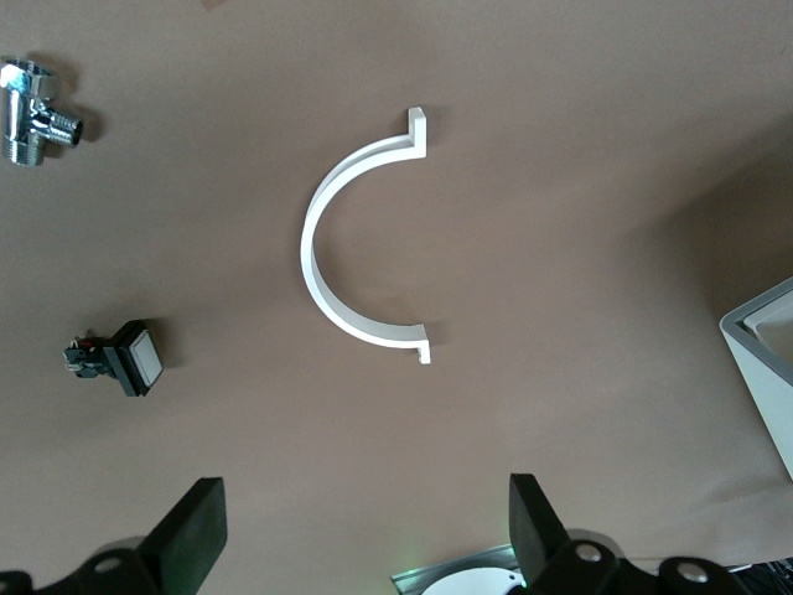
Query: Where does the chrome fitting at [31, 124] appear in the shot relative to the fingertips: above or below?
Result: Above.
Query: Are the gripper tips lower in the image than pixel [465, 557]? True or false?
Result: False.
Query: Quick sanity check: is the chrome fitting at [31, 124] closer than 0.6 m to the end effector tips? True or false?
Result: True.
